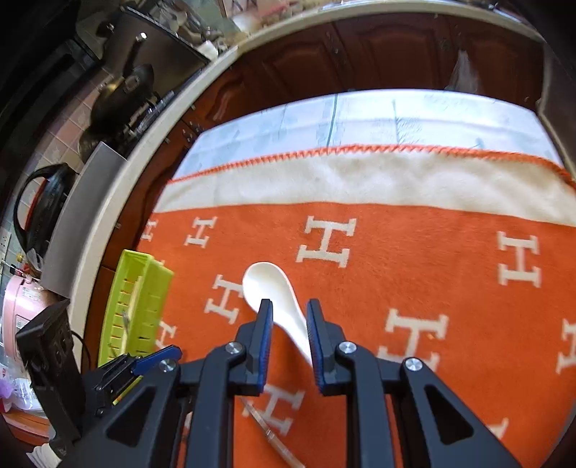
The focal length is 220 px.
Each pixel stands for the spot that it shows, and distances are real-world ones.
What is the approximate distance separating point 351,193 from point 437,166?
3.63 inches

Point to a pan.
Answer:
(122, 97)

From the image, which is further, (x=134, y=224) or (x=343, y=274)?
(x=134, y=224)

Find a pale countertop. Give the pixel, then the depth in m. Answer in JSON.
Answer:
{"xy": [151, 143], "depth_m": 0.391}

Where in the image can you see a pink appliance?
(21, 313)

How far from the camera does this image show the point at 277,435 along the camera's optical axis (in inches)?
5.30

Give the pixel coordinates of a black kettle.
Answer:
(36, 205)

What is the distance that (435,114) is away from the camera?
187 millimetres

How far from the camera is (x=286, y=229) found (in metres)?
0.212

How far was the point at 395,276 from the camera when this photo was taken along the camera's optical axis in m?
0.149

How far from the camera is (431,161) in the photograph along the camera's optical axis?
166 mm

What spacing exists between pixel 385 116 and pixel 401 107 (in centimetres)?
3.2

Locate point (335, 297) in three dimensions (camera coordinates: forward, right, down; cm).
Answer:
(16.5, 3.6, 3.8)

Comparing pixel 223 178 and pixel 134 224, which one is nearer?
pixel 223 178

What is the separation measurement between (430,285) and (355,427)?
127 millimetres

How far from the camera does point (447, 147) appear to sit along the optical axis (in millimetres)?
163

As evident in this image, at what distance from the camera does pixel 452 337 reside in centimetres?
11.2

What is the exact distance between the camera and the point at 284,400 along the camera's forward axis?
0.147 m

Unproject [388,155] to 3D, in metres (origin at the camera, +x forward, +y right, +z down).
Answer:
(0.191, 0.101, -0.094)

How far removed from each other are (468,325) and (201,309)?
250 millimetres

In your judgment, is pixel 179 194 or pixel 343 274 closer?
pixel 343 274
